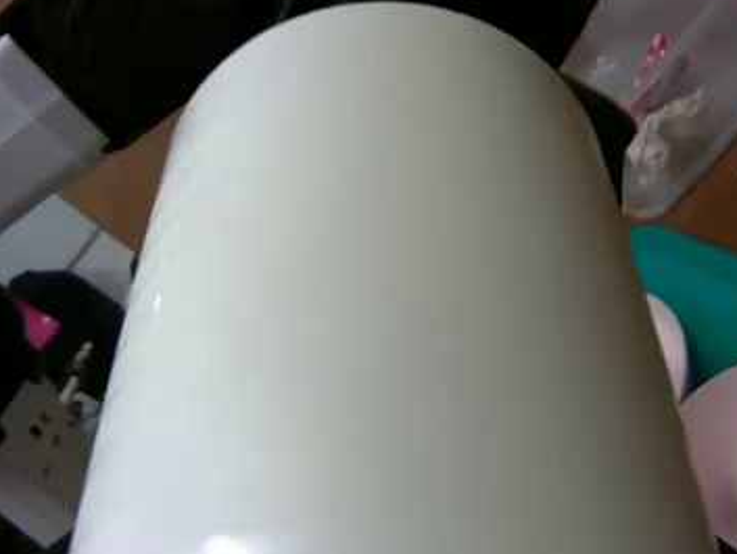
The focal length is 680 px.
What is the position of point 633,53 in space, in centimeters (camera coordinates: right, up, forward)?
(30.8, 25.9, 77.1)

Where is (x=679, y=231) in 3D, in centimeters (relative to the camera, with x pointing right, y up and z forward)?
(25.6, 3.8, 54.6)

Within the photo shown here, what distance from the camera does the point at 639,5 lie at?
0.677m

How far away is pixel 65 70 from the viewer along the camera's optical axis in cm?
23.4

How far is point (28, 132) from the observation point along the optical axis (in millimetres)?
256

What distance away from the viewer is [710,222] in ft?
1.717

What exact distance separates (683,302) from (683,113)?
0.168 m

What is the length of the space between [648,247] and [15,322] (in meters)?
0.467

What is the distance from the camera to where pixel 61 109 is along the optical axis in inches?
9.69

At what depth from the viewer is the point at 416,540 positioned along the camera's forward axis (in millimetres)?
55

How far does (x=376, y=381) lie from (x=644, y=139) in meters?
0.565

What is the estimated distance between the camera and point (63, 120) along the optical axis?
0.249 m

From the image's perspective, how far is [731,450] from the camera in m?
0.361

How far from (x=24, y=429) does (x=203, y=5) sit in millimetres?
275

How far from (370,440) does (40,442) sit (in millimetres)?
385

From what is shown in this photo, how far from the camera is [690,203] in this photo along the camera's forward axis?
55.7 cm

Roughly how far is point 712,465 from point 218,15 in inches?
13.37

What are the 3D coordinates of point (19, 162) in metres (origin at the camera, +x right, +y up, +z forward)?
(-0.135, 0.045, 0.266)
